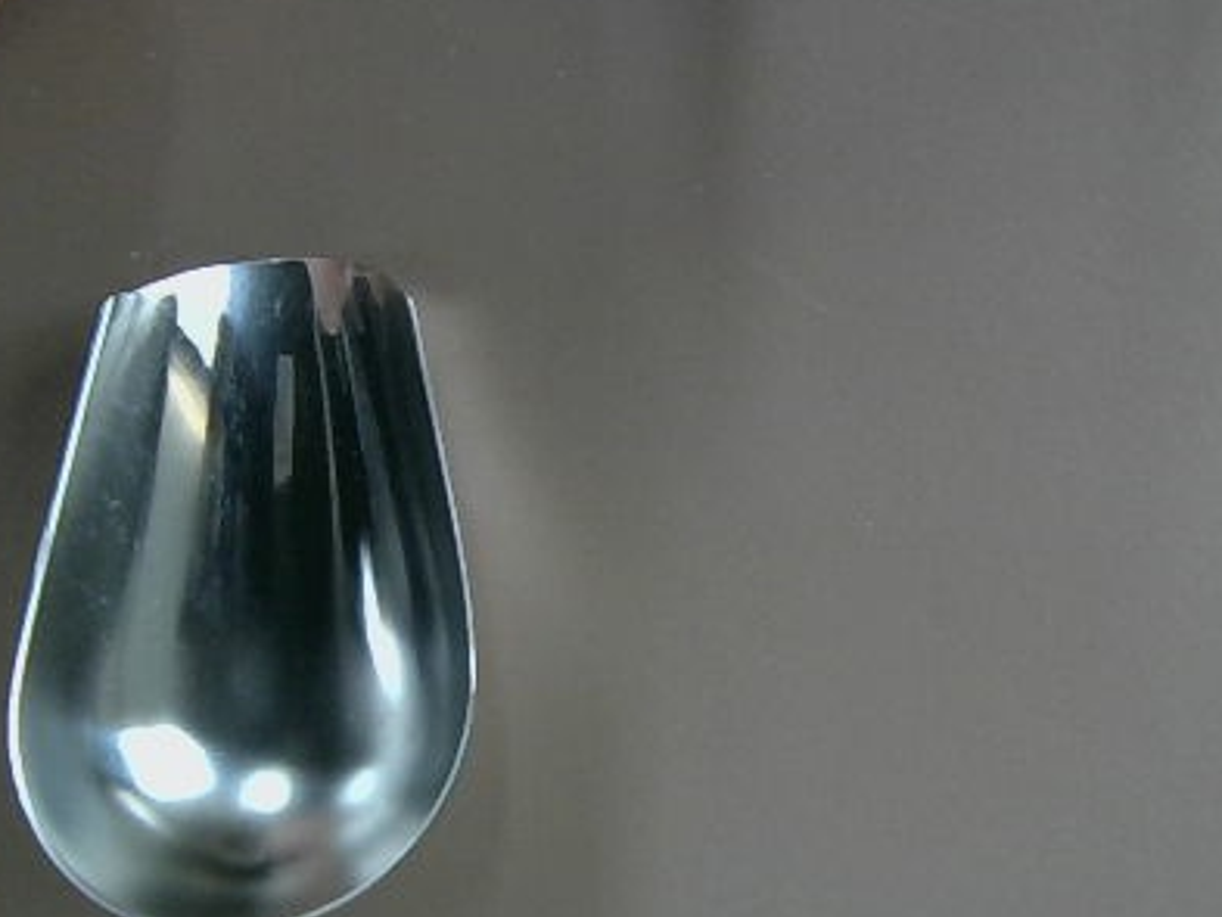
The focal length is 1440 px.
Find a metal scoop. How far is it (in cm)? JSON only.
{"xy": [237, 713], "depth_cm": 30.9}
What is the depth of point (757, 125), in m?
0.338
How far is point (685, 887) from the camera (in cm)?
33.7
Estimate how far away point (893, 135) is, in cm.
33.8
